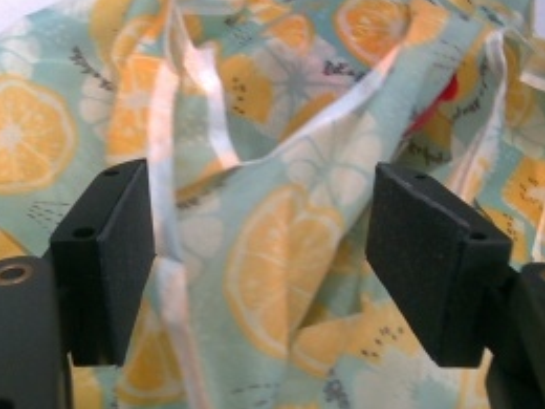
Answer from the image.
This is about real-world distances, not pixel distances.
[request] I'd like to know the distance between the spot at pixel (x=57, y=244) and the spot at pixel (x=7, y=36). Answer in a sentence.
[reply] distance from the spot at pixel (x=57, y=244) to the spot at pixel (x=7, y=36) is roughly 165 mm
[request] Say whether the spot at pixel (x=422, y=143) is located less than 100 mm from the camera that shot this.
[reply] No
[request] How far is the spot at pixel (x=82, y=135) from me, looking through this camera? Answer in a sentence.
[reply] Seen from the camera, the spot at pixel (x=82, y=135) lies at a depth of 185 mm.
[request] the depth at the spot at pixel (x=57, y=244)? Answer in a sentence.
[reply] Seen from the camera, the spot at pixel (x=57, y=244) lies at a depth of 74 mm.
